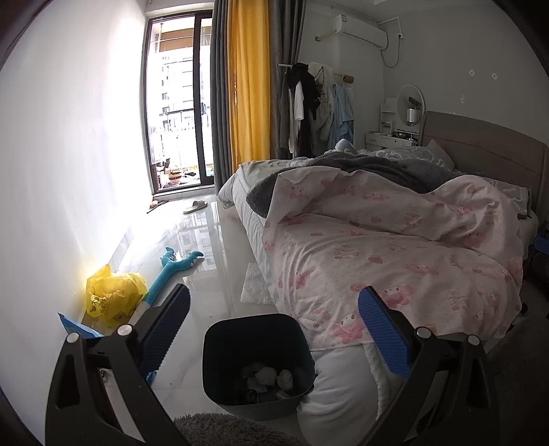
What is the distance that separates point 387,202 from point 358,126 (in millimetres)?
2367

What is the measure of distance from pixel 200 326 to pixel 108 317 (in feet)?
1.353

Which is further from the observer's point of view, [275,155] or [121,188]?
[275,155]

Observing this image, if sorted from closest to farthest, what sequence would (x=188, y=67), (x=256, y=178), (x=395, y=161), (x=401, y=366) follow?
(x=401, y=366)
(x=395, y=161)
(x=256, y=178)
(x=188, y=67)

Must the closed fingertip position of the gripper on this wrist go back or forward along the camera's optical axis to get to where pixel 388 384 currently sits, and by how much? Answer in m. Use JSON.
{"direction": "forward", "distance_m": 0.056}

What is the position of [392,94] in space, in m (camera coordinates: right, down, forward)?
(1.607, -1.804, 2.096)

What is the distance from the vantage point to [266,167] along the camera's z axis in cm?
118.7

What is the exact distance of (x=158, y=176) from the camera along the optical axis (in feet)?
7.525

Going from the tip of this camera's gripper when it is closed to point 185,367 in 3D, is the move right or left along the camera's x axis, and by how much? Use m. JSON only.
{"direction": "left", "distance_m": 0.304}

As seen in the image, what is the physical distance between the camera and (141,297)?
2.594ft

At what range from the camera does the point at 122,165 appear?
1309 millimetres

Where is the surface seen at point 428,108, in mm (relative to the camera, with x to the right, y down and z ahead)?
(1813, -1393, 1672)

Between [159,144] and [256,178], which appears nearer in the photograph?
[256,178]

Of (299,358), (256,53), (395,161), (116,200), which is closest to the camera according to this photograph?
(299,358)

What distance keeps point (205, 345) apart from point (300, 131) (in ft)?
6.350

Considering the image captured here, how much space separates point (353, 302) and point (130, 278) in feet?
3.038

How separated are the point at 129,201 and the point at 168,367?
54.08 inches

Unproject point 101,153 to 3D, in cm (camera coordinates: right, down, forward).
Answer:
(-108.8, -47.1, 94.9)

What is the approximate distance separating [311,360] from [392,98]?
3043mm

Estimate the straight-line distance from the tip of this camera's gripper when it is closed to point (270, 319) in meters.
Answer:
0.388

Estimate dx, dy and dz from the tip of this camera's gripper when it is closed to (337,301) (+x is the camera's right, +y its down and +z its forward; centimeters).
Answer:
(10.7, 8.8, 19.5)

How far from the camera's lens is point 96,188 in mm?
901

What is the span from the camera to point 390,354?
0.242 feet

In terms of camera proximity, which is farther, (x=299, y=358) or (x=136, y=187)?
(x=136, y=187)

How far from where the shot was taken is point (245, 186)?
1055 millimetres

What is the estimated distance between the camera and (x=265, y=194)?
1.869 ft

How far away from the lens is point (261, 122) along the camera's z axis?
193.5cm
